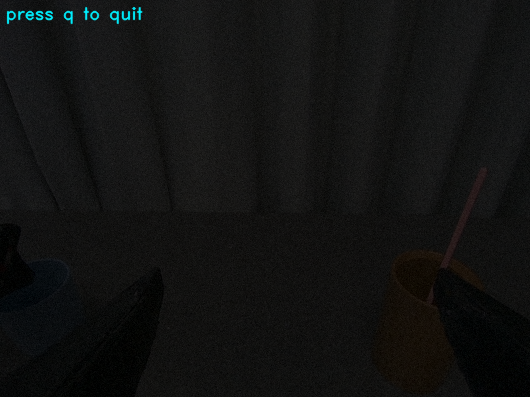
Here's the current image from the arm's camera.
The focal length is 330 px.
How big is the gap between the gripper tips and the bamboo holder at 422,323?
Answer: Approx. 0.250 meters.
